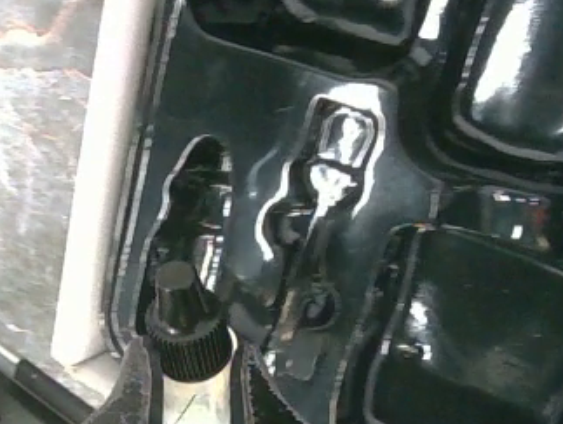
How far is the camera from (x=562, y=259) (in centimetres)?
14.6

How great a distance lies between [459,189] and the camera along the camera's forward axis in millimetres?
152

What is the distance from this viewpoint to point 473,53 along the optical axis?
6.80 inches

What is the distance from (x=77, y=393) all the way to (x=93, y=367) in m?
0.10

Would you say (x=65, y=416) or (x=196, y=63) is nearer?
(x=196, y=63)

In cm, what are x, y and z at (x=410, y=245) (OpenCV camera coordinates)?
(2.9, 0.8, 15.7)

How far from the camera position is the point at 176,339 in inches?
5.19

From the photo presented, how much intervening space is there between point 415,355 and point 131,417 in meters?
0.09

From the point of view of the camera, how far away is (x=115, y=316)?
192 millimetres

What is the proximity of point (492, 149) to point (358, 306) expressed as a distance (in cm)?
4.8

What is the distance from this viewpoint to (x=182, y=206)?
0.580 ft

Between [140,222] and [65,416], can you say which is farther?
[65,416]

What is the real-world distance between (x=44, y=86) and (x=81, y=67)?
2.0cm

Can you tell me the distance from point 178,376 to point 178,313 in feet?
0.04

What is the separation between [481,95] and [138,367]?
0.10 metres

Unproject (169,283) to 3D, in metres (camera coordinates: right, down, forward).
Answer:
(-0.022, 0.014, 0.133)

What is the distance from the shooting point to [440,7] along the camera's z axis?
0.18m

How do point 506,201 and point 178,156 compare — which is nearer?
point 506,201

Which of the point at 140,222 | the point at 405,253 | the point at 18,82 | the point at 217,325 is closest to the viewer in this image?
the point at 217,325

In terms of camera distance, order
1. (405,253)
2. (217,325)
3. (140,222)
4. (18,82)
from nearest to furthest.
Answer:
(217,325) → (405,253) → (140,222) → (18,82)

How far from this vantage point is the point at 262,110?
16.2 centimetres

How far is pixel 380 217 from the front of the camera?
157 mm

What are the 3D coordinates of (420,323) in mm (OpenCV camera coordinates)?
(32, 26, 162)
